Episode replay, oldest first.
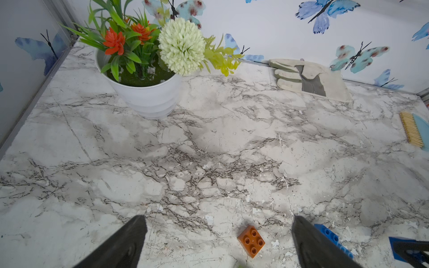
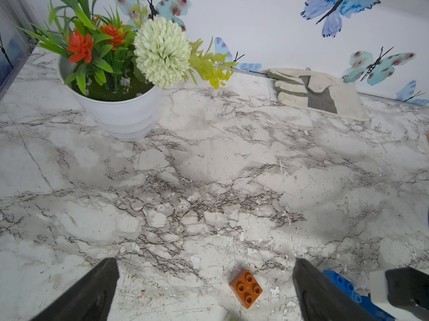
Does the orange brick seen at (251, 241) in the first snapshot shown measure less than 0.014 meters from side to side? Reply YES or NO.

NO.

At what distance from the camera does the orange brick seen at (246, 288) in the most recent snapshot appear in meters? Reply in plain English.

The orange brick seen at (246, 288) in the most recent snapshot sits about 0.244 meters away.

